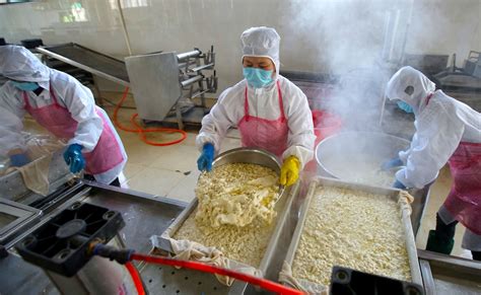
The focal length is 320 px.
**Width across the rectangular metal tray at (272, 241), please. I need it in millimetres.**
about 527 mm

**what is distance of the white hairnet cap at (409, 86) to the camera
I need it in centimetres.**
about 183.5 cm

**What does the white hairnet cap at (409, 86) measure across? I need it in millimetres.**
about 212 mm

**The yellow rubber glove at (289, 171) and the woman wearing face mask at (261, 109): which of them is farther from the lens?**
the woman wearing face mask

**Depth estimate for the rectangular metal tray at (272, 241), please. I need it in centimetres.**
about 121.8 cm

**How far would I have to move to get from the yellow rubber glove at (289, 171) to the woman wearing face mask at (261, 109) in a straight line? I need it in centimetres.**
about 51.5 cm

